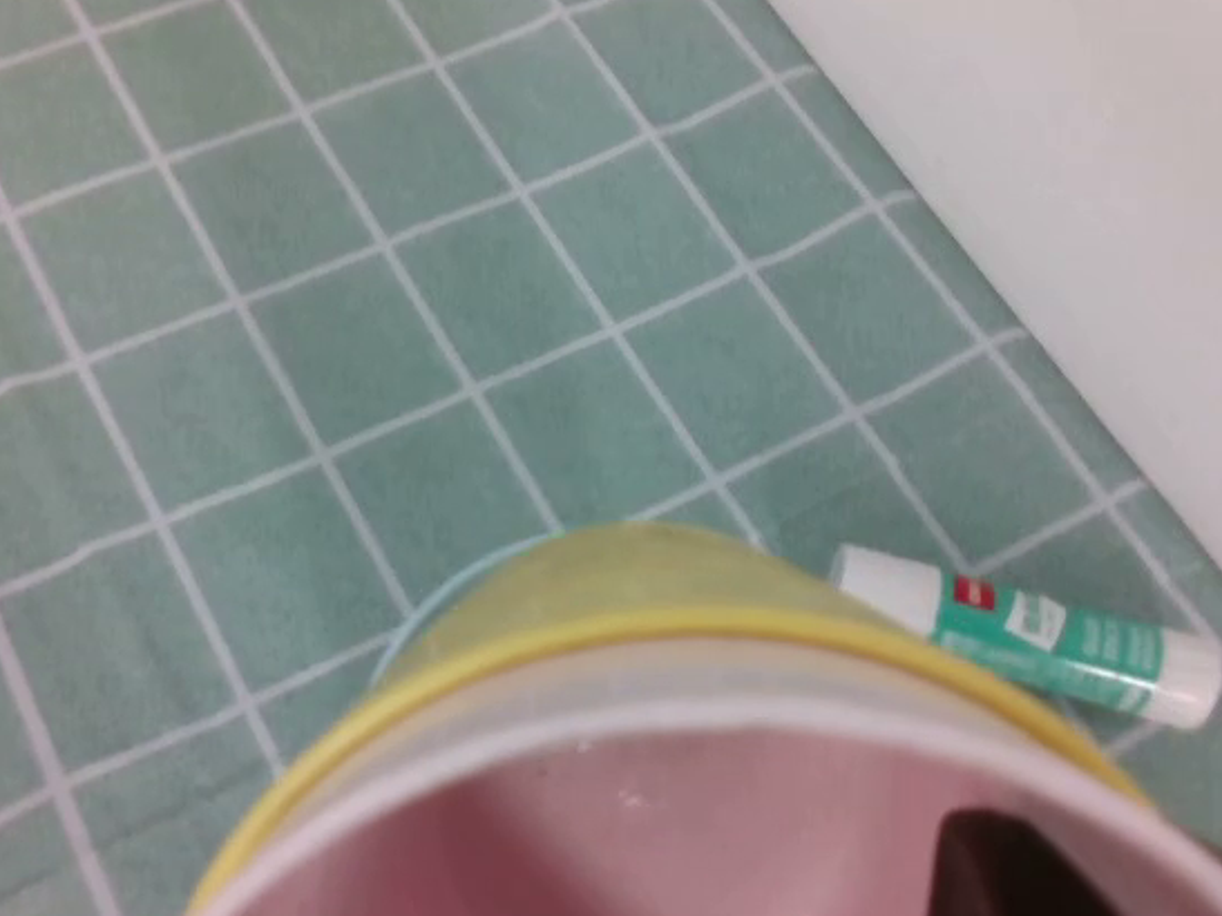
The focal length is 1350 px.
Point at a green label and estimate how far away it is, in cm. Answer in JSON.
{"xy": [1089, 655], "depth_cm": 30.2}
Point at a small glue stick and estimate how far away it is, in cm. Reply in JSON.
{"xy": [1162, 675], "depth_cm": 30.2}
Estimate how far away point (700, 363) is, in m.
0.352
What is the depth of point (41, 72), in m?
0.380
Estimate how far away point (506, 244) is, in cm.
36.5
